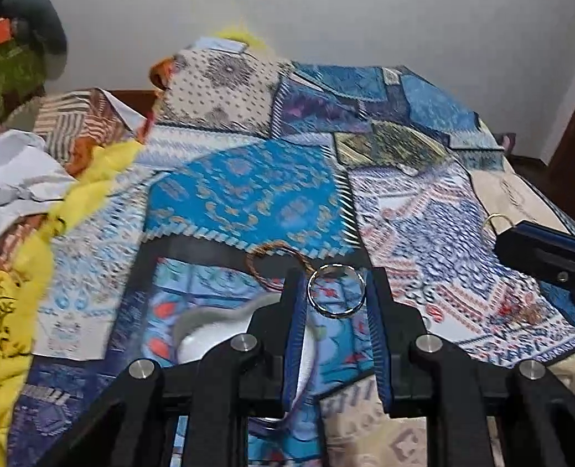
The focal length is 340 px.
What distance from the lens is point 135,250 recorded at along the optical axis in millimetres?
306

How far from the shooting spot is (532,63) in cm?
140.5

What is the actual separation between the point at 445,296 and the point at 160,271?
23.6cm

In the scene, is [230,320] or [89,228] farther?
[89,228]

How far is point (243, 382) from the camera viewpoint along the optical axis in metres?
0.076

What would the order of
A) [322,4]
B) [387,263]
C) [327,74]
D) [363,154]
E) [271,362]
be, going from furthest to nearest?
[322,4]
[327,74]
[363,154]
[387,263]
[271,362]

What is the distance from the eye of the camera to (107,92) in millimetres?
841

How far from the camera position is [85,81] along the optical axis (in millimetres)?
1356

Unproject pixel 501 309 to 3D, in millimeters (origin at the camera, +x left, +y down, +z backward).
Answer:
(-178, 70, -243)

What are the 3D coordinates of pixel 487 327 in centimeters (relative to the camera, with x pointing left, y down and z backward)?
(-15.7, 8.1, -23.4)

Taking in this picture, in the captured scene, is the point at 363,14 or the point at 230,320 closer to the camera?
the point at 230,320

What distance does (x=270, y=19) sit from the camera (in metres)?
1.274

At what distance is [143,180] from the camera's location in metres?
0.421

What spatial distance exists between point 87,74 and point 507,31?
219.2cm

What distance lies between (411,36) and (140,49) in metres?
1.291

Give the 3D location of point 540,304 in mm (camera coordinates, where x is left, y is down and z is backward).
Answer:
(-227, 74, -245)

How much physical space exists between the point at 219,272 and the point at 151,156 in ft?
1.141

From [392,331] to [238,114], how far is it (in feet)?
1.922

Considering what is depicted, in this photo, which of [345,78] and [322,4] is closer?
[345,78]

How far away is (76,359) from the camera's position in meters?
0.236

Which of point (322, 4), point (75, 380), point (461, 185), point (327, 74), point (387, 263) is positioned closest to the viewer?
point (75, 380)

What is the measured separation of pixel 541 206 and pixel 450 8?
54.03 inches

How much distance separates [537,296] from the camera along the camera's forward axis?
0.835 feet
